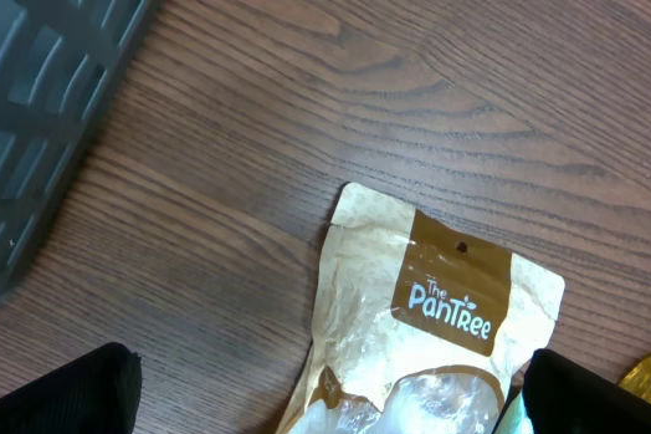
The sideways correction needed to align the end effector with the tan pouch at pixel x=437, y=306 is 6 cm right.
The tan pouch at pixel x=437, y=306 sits 22 cm from the camera.
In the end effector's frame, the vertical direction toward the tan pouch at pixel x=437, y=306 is down.
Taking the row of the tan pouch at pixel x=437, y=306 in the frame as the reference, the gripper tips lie below it.
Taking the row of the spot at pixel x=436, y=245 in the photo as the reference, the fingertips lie below it.
